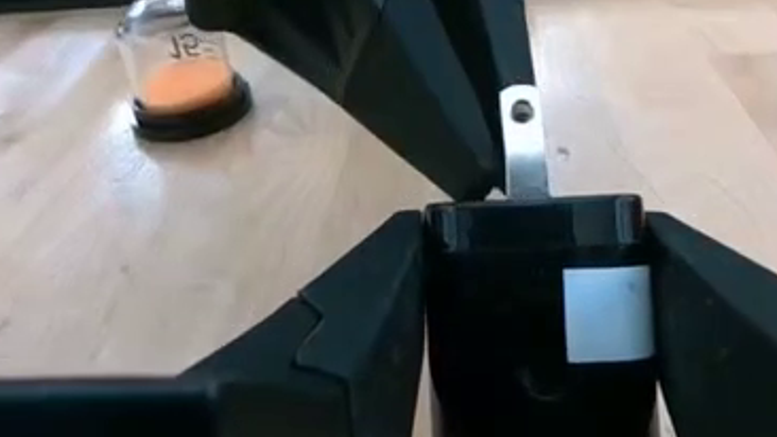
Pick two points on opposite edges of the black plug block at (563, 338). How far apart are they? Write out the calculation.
True size ≈ 3.0 cm
Endpoints: (430, 345), (655, 334)
Apparent size = √((655 - 430)² + (345 - 334)²) = 225 px
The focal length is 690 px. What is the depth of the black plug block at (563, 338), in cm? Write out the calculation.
Distance from the camera = focal length × true size / apparent size = 690 × 3.0 / 225 = 9.2 cm
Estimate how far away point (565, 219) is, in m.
0.093
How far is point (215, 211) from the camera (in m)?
0.215
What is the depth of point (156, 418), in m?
0.036
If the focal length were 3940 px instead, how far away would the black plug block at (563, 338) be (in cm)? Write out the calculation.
Distance from the camera = focal length × true size / apparent size = 3940 × 3.0 / 225 = 52.5 cm
